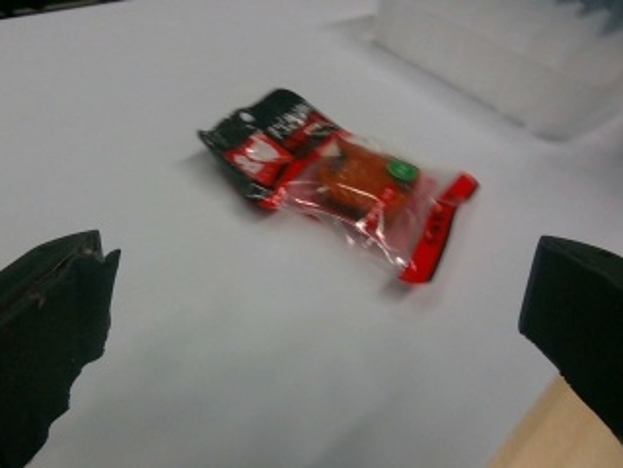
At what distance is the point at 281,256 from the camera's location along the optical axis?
22.7cm

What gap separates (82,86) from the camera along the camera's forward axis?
31.3cm

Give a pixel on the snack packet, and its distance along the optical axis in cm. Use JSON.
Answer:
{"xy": [339, 180], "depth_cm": 24.1}

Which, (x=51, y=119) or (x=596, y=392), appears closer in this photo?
(x=596, y=392)

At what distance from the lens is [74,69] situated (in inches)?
12.95

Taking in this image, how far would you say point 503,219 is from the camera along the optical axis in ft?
0.903

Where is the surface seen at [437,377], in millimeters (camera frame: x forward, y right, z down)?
(193, 55, 64)

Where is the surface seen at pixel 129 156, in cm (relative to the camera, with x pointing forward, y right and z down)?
(26.4, -11.8, -5.0)

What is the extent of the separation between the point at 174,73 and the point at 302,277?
23.0 centimetres

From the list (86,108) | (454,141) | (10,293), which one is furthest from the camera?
(454,141)

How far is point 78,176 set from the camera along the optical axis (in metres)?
0.245

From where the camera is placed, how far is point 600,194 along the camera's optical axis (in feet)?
1.012

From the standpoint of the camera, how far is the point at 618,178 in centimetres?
32.5

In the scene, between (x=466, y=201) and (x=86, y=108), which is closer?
(x=466, y=201)

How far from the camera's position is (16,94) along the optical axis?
0.294m

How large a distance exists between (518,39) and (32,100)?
36.3cm

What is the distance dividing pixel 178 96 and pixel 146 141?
0.207 ft

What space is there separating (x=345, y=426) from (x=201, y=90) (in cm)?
27.0
